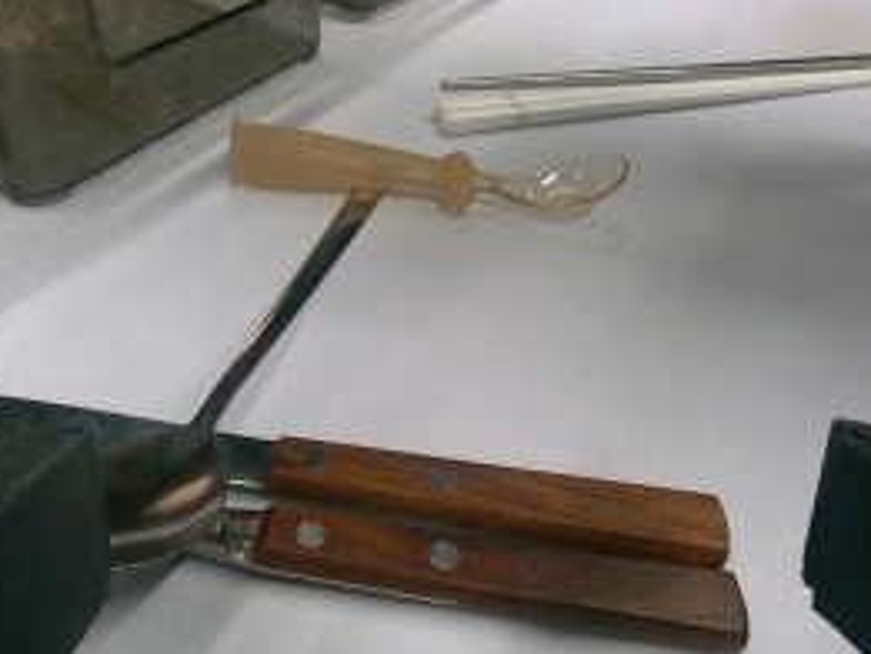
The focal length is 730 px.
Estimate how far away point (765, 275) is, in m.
0.23
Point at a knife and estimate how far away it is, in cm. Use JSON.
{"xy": [612, 518], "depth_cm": 15.0}
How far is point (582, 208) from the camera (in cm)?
24.9
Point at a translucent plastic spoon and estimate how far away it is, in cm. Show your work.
Pixel: (285, 158)
Edge pixels: (233, 156), (612, 190)
Size in the image = sqrt((612 - 233)^2 + (190 - 156)^2) = 381 px
True size ≈ 13.2 cm
Distance = focal length * true size / size in the image = 730 * 13.2 / 381 = 25.3 cm
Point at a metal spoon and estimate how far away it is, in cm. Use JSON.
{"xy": [168, 478], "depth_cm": 13.4}
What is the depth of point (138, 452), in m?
0.14
